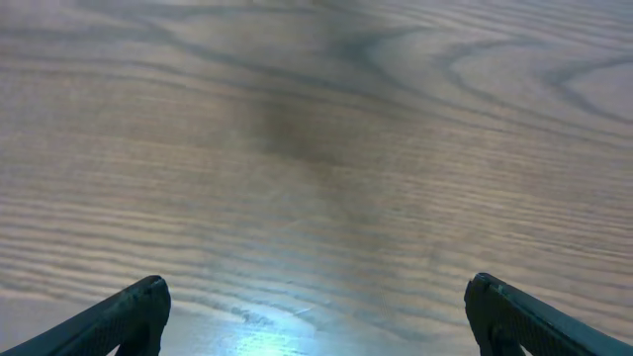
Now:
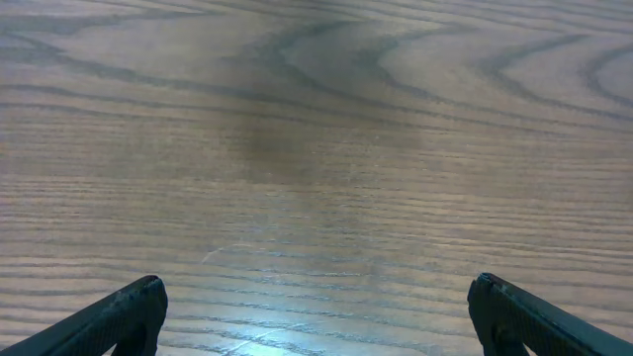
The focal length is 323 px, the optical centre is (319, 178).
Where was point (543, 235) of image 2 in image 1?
[592, 238]
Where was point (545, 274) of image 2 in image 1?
[592, 274]
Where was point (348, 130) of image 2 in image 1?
[420, 125]
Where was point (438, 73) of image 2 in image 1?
[505, 81]
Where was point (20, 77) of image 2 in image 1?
[135, 54]
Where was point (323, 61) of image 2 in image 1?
[402, 61]
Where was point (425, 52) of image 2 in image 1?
[495, 61]
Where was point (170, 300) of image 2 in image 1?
[252, 261]
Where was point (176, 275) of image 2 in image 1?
[259, 240]
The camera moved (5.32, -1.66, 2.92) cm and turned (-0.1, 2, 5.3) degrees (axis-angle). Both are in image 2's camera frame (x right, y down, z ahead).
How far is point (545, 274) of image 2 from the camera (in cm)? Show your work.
Match in image 1: (592, 274)
Lens distortion: small
Corrected for the turn = (592, 274) rotated by (0.1, -2, -5.3) degrees = (580, 246)
Disparity in x = 580 - 545 = 35 px
Pixels from centre = 580 - 319 = 261 px
Depth = (focal length * move right - pixels from centre * move ahead) / disparity = (323 * 5.32 - 261 * 2.92) / 35 = (1718.36 - 762.12) / 35 = 956.24 / 35 = 27.3 cm
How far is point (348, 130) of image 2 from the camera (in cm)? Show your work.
Match in image 1: (420, 125)
Lens distortion: small
Corrected for the turn = (420, 125) rotated by (0.1, -2, -5.3) degrees = (403, 116)
Disparity in x = 403 - 348 = 55 px
Pixels from centre = 403 - 319 = 84 px
Depth = (focal length * move right - pixels from centre * move ahead) / disparity = (323 * 5.32 - 84 * 2.92) / 55 = (1718.36 - 245.28) / 55 = 1473.08 / 55 = 26.8 cm
